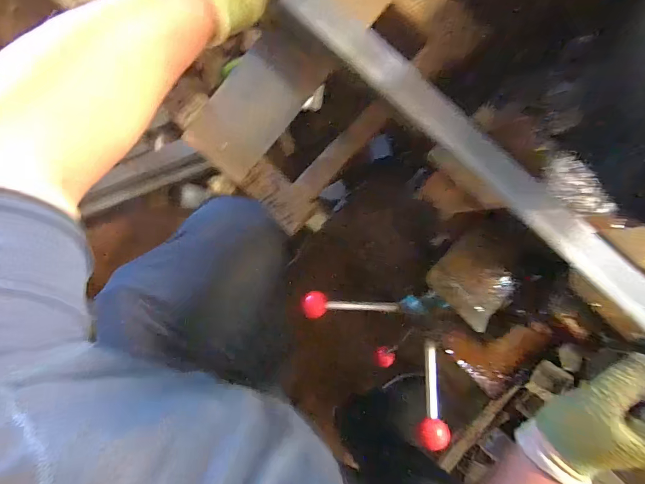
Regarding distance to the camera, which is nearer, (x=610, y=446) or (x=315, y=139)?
(x=610, y=446)

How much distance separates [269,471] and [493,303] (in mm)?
304

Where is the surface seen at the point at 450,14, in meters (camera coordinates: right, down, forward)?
(0.150, -0.272, 0.470)

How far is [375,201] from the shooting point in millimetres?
477

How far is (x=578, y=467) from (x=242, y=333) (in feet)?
1.211

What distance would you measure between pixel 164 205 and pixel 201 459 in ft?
2.730

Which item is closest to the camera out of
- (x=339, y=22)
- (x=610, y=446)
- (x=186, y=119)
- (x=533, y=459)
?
(x=610, y=446)

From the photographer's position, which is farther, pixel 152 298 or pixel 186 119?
pixel 186 119

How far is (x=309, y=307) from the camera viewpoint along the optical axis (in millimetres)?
452

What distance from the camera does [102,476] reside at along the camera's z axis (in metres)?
0.148

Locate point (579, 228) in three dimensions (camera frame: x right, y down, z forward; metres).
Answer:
(0.267, -0.013, 0.407)

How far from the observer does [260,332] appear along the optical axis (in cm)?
45.2

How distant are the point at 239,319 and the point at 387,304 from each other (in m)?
0.193

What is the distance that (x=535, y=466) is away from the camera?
1.217 feet

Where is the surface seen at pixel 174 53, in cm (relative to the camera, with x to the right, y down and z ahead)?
(-14.8, -18.6, 35.8)

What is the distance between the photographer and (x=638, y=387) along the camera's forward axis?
0.341 m

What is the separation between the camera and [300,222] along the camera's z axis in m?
0.491

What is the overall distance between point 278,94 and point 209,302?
28.8 centimetres

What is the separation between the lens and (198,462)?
0.207m

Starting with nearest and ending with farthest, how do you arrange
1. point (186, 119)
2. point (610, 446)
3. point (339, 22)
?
1. point (610, 446)
2. point (339, 22)
3. point (186, 119)

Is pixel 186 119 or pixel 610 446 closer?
pixel 610 446

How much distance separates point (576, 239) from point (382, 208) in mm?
208

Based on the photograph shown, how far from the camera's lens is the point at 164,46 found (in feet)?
1.138
